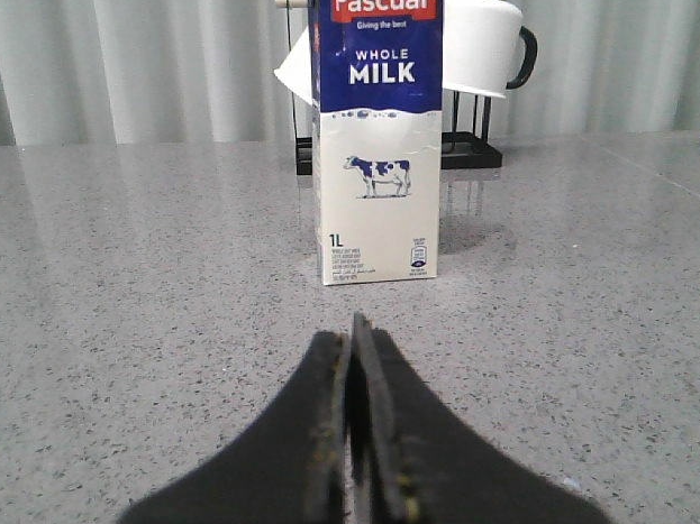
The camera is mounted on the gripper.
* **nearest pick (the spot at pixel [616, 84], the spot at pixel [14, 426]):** The spot at pixel [14, 426]
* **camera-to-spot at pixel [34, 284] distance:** 14in
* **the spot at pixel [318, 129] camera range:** 13in
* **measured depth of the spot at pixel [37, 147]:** 29in
